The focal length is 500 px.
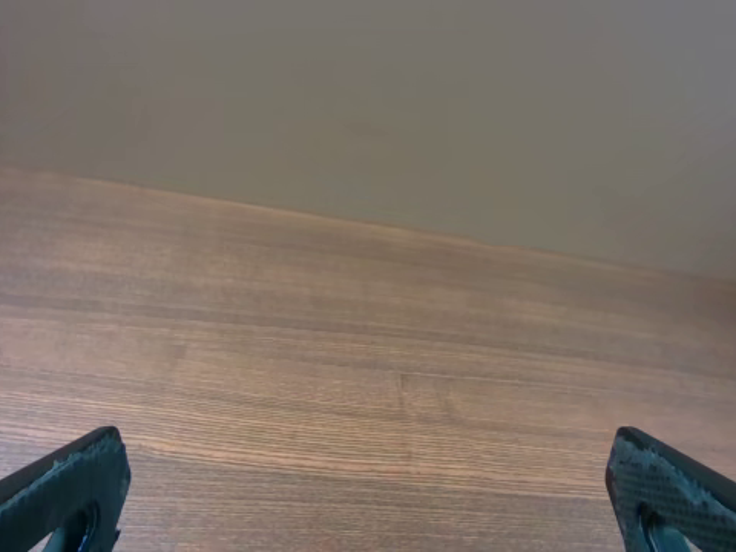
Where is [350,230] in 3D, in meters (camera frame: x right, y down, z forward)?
(-0.021, -0.054, 0.597)

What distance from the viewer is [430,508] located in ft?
0.948

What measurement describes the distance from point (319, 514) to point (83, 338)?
21.2 cm

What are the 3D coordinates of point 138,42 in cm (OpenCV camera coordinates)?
(-23.6, -24.1, 51.1)

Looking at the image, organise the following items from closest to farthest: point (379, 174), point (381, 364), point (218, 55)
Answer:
point (381, 364), point (218, 55), point (379, 174)

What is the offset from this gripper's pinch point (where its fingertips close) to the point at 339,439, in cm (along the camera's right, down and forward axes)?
(-1.8, 7.1, 22.5)

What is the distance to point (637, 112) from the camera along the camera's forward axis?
57.1 cm

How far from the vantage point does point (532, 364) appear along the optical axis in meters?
0.435

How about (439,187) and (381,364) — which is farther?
(439,187)

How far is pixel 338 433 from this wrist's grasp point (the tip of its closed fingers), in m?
0.241

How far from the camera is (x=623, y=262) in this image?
0.675 meters

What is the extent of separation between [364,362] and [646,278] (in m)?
0.456

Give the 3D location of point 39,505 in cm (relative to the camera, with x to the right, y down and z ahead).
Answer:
(-4.7, 3.3, 7.1)

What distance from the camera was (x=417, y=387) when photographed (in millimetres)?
379

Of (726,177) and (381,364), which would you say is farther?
(726,177)

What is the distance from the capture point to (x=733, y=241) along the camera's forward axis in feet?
2.185

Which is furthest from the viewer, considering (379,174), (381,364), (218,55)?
(379,174)

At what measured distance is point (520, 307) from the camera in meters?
0.518

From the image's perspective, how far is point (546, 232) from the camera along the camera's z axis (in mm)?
646

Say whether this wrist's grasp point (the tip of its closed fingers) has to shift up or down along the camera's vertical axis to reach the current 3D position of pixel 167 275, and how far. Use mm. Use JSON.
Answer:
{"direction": "up", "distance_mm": 35}

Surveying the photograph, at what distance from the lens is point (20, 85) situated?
1.728ft

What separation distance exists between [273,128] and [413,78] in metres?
0.164

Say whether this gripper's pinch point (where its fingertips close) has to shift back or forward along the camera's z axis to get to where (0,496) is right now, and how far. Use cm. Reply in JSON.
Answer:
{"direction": "back", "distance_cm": 2.9}

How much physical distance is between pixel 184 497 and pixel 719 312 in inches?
25.10

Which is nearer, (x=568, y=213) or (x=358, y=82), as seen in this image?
(x=358, y=82)

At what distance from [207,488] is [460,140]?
0.455 m

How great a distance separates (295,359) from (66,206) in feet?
1.049
